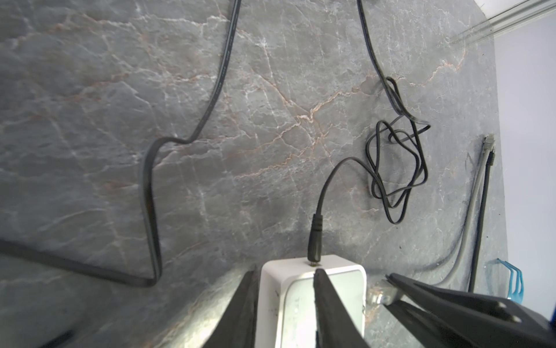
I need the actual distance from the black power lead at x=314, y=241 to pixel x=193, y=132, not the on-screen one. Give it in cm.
8.8cm

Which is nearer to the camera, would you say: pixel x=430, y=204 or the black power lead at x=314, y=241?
the black power lead at x=314, y=241

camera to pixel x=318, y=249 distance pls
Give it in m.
0.116m

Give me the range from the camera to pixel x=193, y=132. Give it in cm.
9.8cm

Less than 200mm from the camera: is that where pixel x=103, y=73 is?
yes

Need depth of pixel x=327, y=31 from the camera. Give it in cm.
15.3cm

